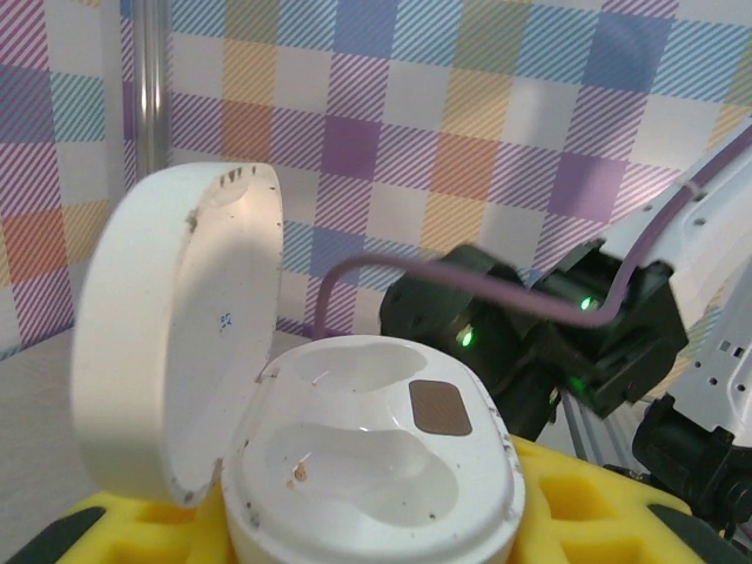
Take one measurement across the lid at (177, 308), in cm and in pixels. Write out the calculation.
True size ≈ 4.4 cm
Edge pixels: (147, 498), (201, 164)
Apparent size = √((201 − 147)² + (498 − 164)²) = 338 px
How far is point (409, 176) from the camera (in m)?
0.705
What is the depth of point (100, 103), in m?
0.673
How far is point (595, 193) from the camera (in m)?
0.653
